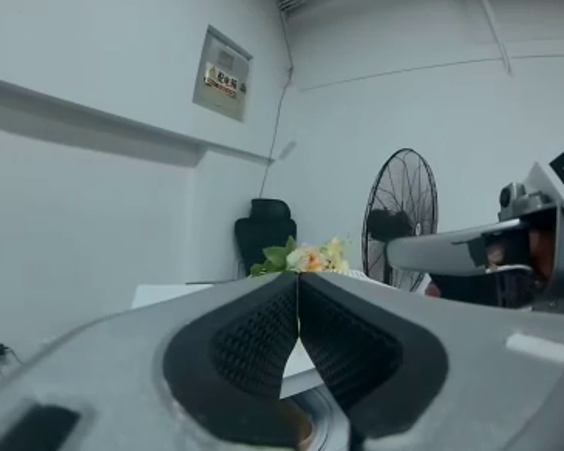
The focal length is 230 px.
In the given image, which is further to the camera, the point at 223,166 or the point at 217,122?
the point at 223,166

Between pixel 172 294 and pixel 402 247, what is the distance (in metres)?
0.373

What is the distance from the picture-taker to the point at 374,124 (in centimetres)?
149.8

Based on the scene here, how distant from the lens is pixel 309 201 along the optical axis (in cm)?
184.1

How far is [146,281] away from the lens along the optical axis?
1.267 meters

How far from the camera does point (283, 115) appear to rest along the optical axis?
1.827 m

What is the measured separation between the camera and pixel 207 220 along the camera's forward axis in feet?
4.885

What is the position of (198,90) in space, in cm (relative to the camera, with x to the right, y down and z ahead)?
(-51.4, -77.5, 118.8)

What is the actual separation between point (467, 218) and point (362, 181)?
752mm

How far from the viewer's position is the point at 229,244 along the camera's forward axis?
166.5cm

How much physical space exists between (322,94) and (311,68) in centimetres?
30.2

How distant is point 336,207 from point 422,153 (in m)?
0.731

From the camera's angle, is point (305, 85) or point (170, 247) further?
point (305, 85)

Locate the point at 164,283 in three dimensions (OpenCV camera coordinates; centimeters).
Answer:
(-69.1, 36.7, 136.4)

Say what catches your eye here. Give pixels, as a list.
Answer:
- food container (320, 442)

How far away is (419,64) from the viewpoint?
1248 millimetres

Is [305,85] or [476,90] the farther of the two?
[305,85]

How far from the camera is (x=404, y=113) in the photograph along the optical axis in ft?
4.509
